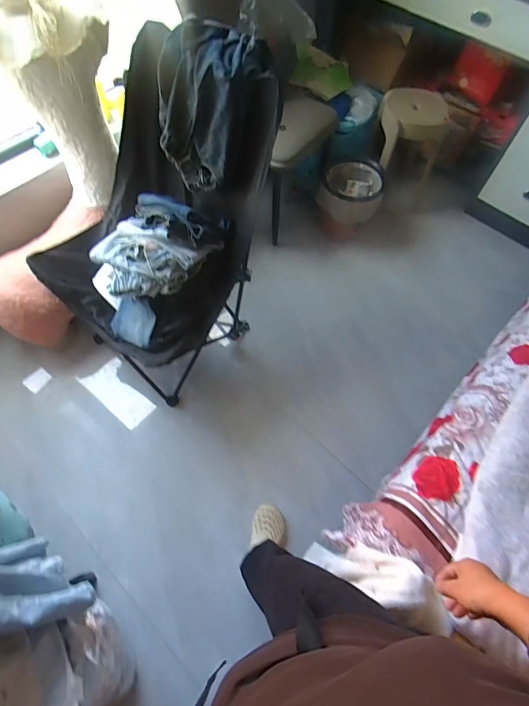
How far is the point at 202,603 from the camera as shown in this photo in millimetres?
1135

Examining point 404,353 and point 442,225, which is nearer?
point 404,353

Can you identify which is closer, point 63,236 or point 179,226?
point 179,226

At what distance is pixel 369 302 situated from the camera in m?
1.654

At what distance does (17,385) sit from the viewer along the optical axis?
57.74 inches

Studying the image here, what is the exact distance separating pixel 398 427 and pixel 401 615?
32.00 inches

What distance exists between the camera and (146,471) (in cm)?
132.3

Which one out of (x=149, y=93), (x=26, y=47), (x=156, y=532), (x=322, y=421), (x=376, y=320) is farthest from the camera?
(x=376, y=320)

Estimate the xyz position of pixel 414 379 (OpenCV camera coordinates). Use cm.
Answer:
(58.2, 10.4, 147.5)

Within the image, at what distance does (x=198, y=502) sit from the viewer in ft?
4.165

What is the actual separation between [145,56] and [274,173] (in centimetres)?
58.0

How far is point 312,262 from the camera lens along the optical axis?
1713 millimetres

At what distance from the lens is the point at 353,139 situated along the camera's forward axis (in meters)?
1.718

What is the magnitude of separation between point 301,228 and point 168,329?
92.9 centimetres

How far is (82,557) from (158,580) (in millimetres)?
245

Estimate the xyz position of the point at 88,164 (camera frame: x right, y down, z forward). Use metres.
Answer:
(-0.542, -0.580, 1.172)

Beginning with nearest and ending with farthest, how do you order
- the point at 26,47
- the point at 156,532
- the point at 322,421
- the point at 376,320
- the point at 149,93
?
the point at 26,47 → the point at 149,93 → the point at 156,532 → the point at 322,421 → the point at 376,320

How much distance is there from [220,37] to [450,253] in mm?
1283

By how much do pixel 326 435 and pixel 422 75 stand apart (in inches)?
70.13

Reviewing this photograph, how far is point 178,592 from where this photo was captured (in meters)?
1.148

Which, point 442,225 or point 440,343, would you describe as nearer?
point 440,343

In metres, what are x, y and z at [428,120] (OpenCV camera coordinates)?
(0.667, -0.947, 1.553)

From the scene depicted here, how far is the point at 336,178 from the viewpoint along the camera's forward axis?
1647mm
